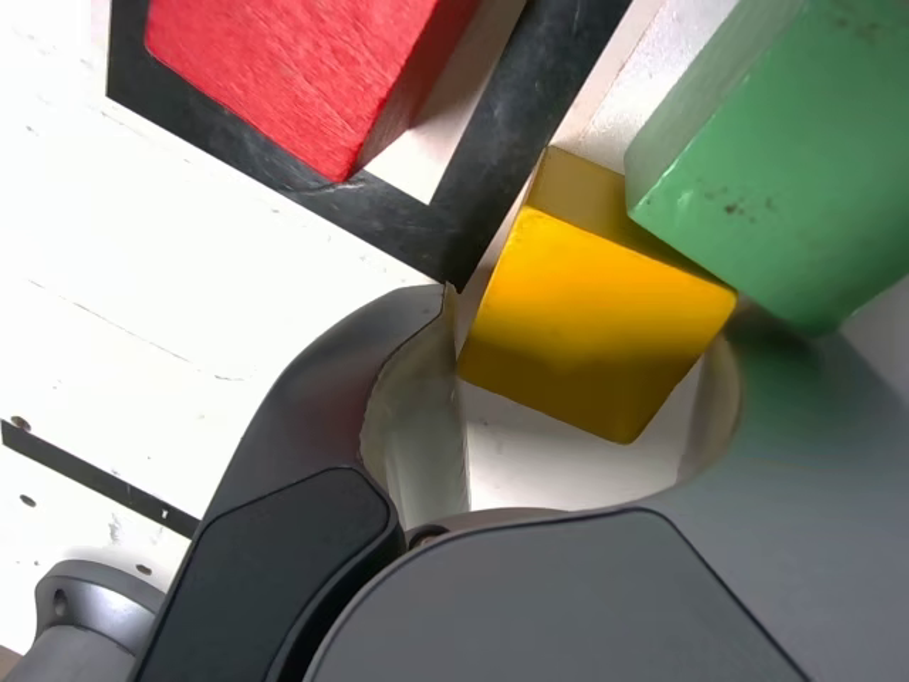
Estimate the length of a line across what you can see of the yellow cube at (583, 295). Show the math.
Actual size ~ 3.7 cm
Edges: (500, 259), (704, 348)
Size in pixels = sqrt((704 - 500)**2 + (348 - 259)**2) = 223 px
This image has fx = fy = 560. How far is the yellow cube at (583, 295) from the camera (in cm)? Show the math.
Depth = focal length * actual size / size in pixels = 560 * 3.7 / 223 = 9.3 cm
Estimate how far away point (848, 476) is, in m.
0.07
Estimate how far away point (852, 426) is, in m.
0.07
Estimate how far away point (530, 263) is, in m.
0.09
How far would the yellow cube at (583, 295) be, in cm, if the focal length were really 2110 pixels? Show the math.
Depth = focal length * actual size / size in pixels = 2110 * 3.7 / 223 = 35.0 cm
